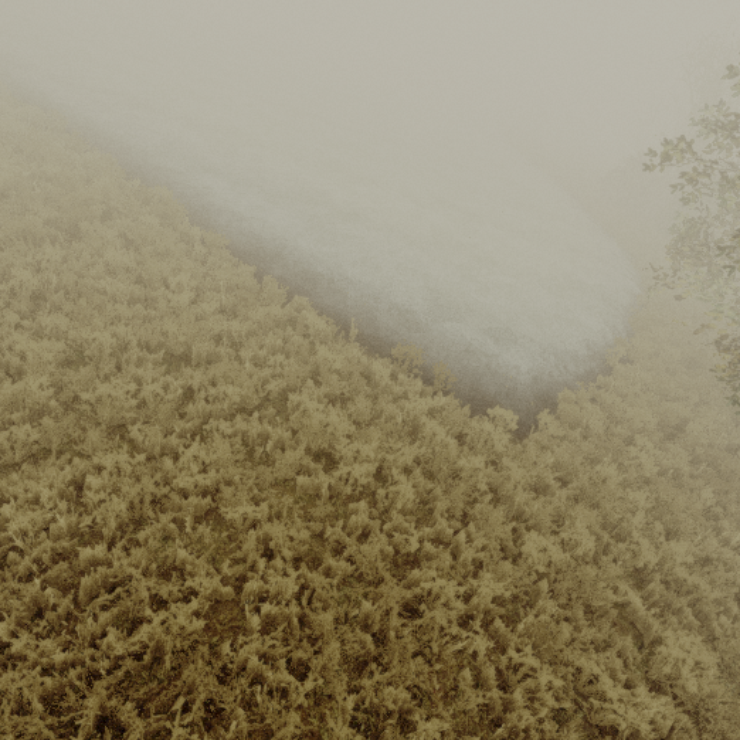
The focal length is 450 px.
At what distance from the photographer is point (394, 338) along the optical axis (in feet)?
33.5

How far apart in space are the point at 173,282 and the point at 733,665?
10.4 metres

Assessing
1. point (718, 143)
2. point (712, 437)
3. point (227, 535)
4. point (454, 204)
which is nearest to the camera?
point (227, 535)

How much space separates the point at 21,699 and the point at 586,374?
11455 mm

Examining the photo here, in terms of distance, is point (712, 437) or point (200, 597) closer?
point (200, 597)

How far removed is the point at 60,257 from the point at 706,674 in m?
12.0

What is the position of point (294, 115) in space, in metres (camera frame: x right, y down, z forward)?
(-4.81, -16.30, 27.89)

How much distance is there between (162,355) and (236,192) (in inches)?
356

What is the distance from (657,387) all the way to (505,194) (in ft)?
65.5

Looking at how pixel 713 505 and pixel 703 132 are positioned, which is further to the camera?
pixel 703 132

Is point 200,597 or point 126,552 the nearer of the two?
point 200,597

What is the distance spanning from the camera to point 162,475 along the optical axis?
19.4ft

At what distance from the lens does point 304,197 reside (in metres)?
16.1

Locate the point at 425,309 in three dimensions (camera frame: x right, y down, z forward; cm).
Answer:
(148, -163, 1185)

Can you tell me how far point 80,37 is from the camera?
2719cm

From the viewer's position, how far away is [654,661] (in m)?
5.79

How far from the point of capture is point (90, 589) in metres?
4.70

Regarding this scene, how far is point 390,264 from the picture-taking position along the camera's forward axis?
535 inches

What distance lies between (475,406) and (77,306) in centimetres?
722

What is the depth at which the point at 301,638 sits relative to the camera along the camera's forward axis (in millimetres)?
5049

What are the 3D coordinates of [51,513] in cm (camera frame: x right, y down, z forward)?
(-345, 154, 508)

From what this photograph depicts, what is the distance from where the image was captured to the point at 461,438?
26.9 feet

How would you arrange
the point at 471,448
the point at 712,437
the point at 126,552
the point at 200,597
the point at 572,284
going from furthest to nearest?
the point at 572,284
the point at 712,437
the point at 471,448
the point at 126,552
the point at 200,597
